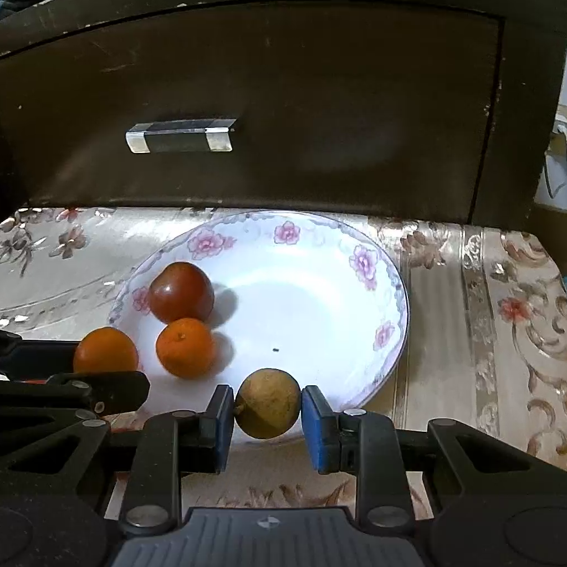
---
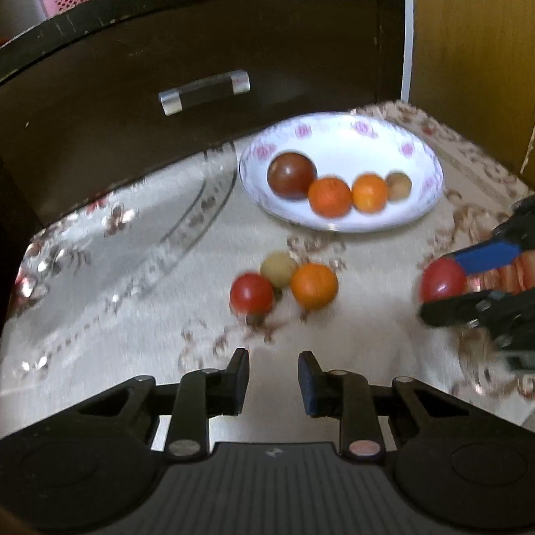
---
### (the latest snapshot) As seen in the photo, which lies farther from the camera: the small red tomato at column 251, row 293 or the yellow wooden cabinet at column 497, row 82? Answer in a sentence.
I think the yellow wooden cabinet.

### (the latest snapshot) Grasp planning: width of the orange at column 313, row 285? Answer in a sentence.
It measures about 3.0 cm.

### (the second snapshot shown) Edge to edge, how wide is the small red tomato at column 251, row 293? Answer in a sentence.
That'd be about 2.7 cm.

